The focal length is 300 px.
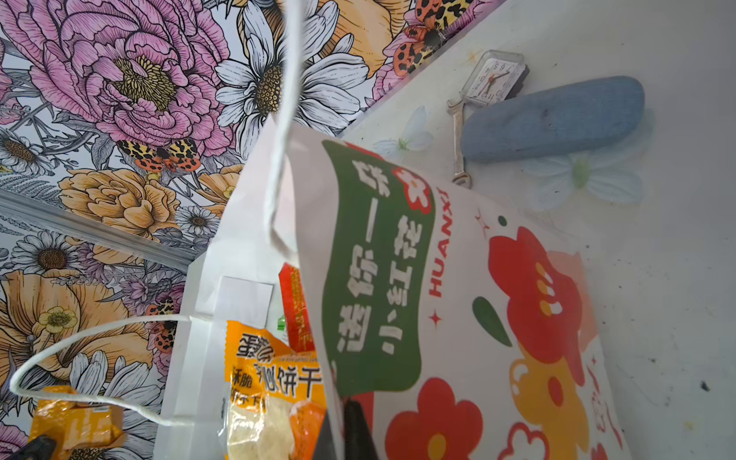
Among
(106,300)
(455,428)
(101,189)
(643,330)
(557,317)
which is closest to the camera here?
(455,428)

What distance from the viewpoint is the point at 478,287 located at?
0.437ft

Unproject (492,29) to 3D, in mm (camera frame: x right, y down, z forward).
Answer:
(173, -265, 457)

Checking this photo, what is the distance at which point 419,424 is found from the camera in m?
0.09

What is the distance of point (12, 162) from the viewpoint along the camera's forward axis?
0.57 m

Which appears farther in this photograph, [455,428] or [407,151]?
[407,151]

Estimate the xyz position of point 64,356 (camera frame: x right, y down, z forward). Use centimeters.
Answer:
(-69.6, 26.9, 60.4)

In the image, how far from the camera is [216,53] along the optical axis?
0.48 m

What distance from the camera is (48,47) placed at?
439 mm

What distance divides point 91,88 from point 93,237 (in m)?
0.43

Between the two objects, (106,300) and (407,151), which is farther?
(106,300)

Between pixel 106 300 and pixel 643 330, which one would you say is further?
pixel 106 300

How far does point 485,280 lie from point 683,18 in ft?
1.18

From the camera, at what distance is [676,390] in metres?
0.22

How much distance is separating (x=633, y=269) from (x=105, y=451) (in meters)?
0.98

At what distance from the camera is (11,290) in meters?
0.58

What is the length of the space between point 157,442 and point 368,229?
0.87m

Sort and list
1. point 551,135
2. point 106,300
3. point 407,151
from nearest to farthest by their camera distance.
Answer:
point 551,135 → point 407,151 → point 106,300

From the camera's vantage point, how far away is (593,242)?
11.23 inches

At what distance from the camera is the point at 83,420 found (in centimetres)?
23.5

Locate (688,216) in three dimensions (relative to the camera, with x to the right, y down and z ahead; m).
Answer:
(0.249, -0.009, 0.256)

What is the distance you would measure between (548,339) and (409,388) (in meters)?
0.10

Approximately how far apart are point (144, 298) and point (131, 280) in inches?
2.32
